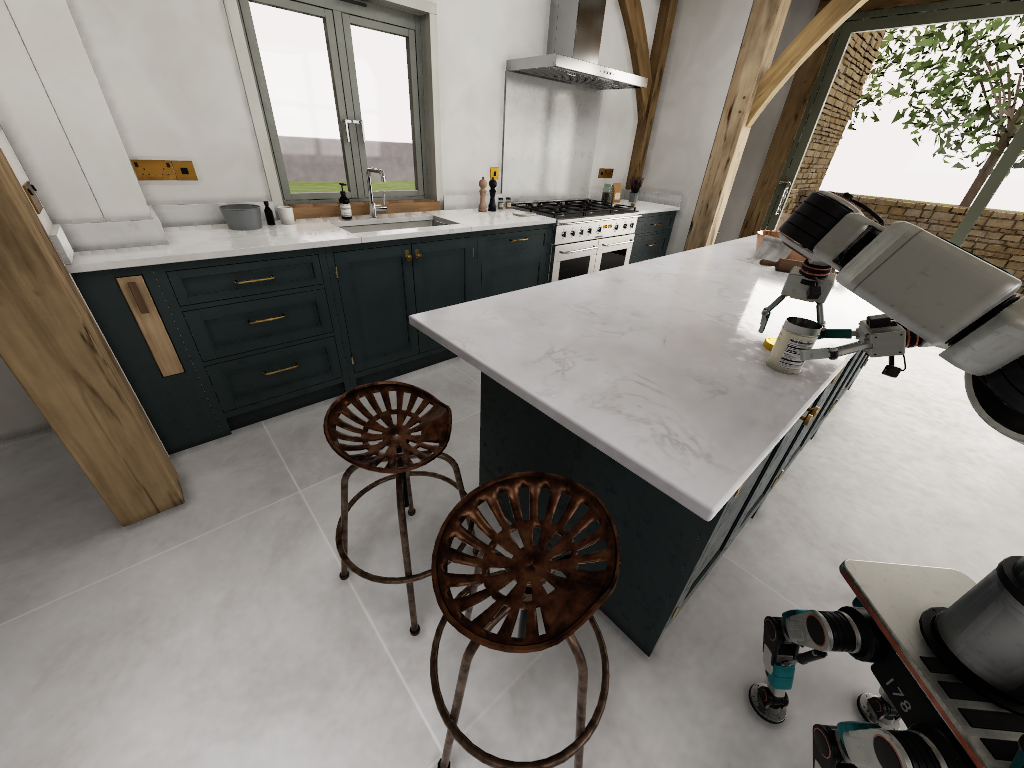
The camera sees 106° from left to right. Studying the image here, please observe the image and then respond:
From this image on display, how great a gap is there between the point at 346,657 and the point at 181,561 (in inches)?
30.29

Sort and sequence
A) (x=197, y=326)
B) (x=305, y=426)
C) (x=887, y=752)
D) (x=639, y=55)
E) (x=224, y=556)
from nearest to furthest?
(x=887, y=752)
(x=224, y=556)
(x=197, y=326)
(x=305, y=426)
(x=639, y=55)

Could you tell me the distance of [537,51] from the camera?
289.9 centimetres

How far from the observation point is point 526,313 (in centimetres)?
124.9

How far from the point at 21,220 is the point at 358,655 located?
155.5 cm

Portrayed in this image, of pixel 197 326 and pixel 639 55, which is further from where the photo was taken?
pixel 639 55

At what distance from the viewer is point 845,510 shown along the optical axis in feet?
6.024

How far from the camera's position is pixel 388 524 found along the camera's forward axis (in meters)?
1.625

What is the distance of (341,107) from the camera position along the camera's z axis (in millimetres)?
2333

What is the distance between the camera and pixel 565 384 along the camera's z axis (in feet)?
2.924

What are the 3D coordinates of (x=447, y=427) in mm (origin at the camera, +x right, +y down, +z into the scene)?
(-185, 125, 1115)

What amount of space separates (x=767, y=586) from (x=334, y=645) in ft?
5.118

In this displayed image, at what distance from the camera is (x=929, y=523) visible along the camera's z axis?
1.798 m

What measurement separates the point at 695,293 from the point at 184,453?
2455mm

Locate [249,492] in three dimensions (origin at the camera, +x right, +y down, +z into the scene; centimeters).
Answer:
(-116.4, 48.1, 172.5)

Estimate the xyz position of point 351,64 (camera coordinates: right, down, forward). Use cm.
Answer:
(-93.9, -186.9, 227.6)

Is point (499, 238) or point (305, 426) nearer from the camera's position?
point (305, 426)

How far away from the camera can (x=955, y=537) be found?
1738 millimetres

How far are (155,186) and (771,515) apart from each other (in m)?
3.314

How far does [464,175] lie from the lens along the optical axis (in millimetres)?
2936

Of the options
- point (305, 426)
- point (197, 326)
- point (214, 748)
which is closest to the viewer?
point (214, 748)

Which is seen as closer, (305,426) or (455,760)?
(455,760)

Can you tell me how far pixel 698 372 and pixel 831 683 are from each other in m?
1.134
